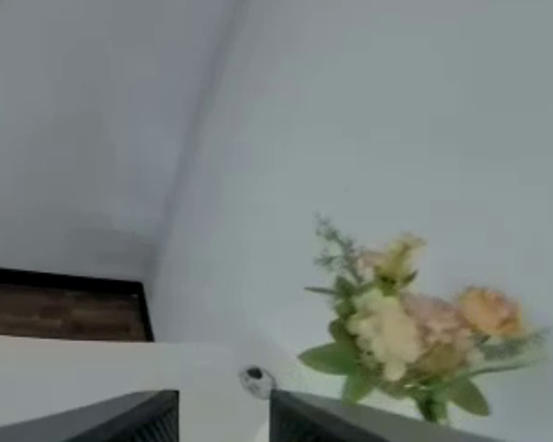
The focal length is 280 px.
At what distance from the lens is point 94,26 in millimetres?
854

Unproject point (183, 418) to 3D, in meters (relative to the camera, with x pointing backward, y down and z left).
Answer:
(-0.284, 0.251, 0.111)

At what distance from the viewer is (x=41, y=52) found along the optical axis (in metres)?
0.776

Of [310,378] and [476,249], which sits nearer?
[476,249]

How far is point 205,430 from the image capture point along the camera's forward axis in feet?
0.932

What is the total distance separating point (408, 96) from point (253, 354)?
0.492m

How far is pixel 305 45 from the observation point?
25.15 inches

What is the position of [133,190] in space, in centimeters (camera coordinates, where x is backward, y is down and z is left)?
(-121.8, -16.0, 67.5)

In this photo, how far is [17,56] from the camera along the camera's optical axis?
72.4 centimetres

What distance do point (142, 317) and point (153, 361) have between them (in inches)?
48.04

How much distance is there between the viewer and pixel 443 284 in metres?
0.319

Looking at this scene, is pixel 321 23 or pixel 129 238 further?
pixel 129 238

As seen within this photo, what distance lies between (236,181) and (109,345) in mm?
556

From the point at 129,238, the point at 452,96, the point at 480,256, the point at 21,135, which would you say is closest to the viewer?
the point at 480,256

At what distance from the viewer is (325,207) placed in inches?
19.83

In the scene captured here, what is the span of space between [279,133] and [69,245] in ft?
3.909

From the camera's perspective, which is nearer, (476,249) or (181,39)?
(476,249)

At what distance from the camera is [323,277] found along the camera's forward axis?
0.472m

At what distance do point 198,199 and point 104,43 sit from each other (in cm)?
76.5

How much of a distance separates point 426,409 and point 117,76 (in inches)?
52.82

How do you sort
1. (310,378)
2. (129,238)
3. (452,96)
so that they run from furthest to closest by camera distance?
(129,238)
(310,378)
(452,96)

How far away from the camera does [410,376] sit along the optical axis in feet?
0.565

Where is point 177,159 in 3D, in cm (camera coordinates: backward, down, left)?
(-127.2, -30.6, 46.4)
